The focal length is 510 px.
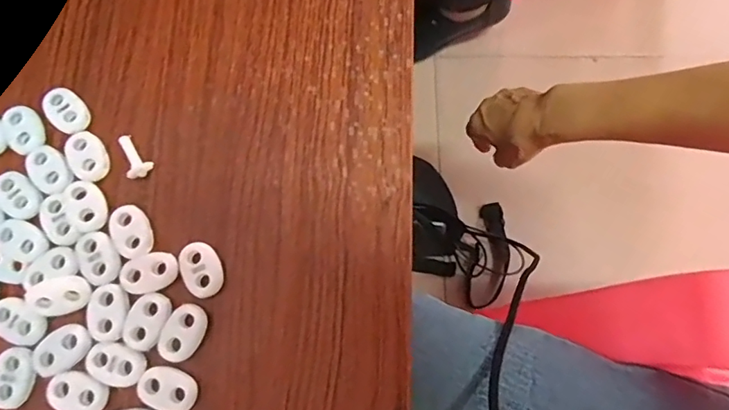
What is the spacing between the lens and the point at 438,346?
308 mm

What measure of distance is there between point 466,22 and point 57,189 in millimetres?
637

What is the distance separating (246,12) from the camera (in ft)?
0.786

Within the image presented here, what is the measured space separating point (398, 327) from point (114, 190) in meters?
0.133

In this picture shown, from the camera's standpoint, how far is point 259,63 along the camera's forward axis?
0.765 ft

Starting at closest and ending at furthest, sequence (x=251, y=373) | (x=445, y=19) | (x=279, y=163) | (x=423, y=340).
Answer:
(x=251, y=373) → (x=279, y=163) → (x=423, y=340) → (x=445, y=19)

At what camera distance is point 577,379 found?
1.026 feet

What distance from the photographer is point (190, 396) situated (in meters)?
0.193

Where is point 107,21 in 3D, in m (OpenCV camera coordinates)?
(-0.120, -0.086, 0.237)

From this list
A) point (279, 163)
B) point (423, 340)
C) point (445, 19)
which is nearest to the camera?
point (279, 163)

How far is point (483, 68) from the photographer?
2.618 feet

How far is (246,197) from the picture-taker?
21.7cm

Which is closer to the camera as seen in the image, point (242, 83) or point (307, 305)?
point (307, 305)

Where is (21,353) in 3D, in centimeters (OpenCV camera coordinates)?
(-13.4, 5.8, 19.7)

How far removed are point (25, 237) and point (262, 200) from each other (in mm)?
97

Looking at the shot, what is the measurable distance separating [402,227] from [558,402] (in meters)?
0.175

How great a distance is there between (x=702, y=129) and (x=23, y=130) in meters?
0.398

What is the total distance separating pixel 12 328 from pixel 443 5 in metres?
0.629

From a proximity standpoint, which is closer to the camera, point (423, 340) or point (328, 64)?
point (328, 64)

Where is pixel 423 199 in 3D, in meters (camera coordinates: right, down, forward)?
(0.079, -0.008, 0.674)

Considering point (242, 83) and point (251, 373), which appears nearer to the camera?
point (251, 373)

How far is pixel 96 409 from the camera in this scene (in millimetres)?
193

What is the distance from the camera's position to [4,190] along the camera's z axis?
212 mm
